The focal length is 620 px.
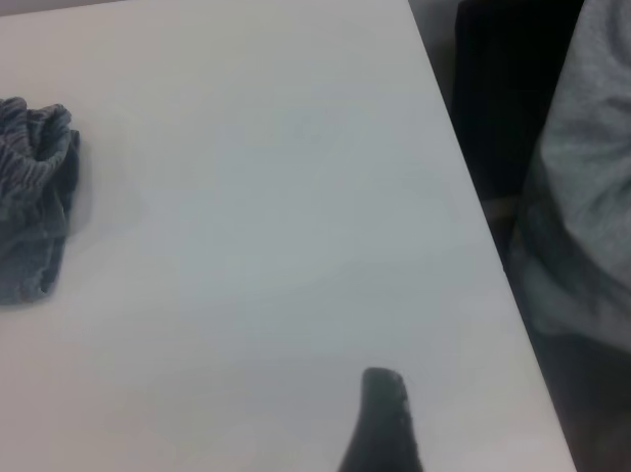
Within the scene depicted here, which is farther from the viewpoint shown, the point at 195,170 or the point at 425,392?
the point at 195,170

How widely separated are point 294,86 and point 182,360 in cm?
28.1

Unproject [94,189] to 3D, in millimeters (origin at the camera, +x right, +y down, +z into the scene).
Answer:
(-185, -39, 522)

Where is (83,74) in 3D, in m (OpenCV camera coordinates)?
(-0.224, -0.157, 0.604)

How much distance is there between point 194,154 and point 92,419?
23.5 centimetres

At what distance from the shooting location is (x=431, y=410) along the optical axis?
0.10m

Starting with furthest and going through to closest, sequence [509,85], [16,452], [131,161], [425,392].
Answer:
[509,85]
[131,161]
[16,452]
[425,392]

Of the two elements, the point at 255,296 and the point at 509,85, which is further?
the point at 509,85

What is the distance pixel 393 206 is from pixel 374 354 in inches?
5.05

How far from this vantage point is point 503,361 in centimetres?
42.3

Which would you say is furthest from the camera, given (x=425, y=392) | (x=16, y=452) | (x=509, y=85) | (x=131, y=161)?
(x=509, y=85)

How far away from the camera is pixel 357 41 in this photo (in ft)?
2.01

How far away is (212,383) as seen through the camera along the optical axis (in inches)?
16.58

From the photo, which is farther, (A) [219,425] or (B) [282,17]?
(B) [282,17]

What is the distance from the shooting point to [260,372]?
0.42 m

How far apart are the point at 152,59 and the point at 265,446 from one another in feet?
1.30

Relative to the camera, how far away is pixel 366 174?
520mm

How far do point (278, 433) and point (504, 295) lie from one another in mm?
188

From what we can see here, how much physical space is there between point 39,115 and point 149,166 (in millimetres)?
94

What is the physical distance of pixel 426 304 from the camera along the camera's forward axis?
0.45 m

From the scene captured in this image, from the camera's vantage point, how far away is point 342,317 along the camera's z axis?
44.6 cm

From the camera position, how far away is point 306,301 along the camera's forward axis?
1.488ft

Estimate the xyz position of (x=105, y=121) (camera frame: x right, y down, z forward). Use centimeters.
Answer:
(-19.0, -10.4, 56.6)
